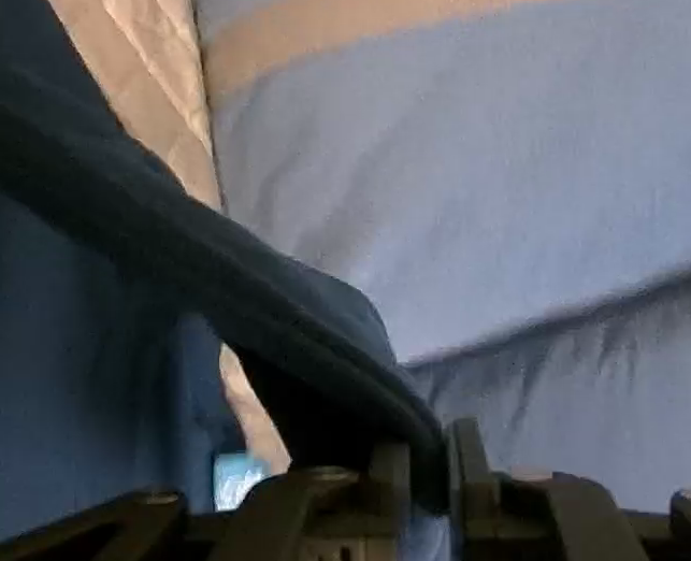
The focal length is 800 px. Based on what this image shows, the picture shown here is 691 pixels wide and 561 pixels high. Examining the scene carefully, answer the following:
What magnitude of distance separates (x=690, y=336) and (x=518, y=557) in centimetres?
30.4

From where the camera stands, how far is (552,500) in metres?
0.090

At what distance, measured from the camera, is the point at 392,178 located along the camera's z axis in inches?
16.14

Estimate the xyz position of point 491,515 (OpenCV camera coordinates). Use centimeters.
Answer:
(1.8, 3.0, 9.8)

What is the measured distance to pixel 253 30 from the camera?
0.437m

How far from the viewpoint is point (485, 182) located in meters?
0.393

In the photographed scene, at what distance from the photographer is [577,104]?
38.3cm

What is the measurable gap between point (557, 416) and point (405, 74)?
7.53 inches

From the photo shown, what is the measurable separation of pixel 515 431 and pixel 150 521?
301mm

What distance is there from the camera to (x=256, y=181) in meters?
0.438

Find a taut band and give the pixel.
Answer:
(265, 295)

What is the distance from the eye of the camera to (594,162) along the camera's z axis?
0.380m

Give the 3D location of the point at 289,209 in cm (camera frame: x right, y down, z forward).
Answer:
(-3.1, -3.9, 43.7)

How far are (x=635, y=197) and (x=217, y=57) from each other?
0.779ft

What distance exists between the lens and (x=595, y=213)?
37.7cm
